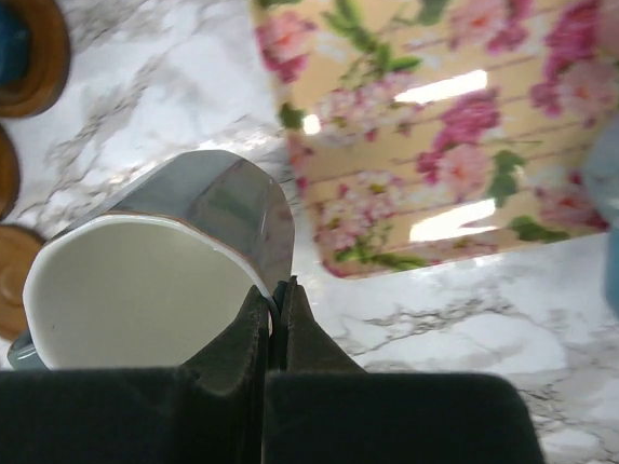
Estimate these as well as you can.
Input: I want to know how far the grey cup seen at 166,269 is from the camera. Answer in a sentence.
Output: Measured from the camera, the grey cup seen at 166,269 is 17.2 cm away.
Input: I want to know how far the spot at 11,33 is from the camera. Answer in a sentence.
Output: Measured from the camera, the spot at 11,33 is 28.2 cm away.
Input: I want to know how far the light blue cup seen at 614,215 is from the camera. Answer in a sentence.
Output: Measured from the camera, the light blue cup seen at 614,215 is 22.9 cm away.
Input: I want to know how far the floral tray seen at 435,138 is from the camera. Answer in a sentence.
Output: Measured from the camera, the floral tray seen at 435,138 is 27.4 cm away.
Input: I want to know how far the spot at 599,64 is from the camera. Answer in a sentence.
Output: Measured from the camera, the spot at 599,64 is 24.9 cm away.
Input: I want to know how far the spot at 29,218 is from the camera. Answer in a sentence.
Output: Measured from the camera, the spot at 29,218 is 34.7 cm away.
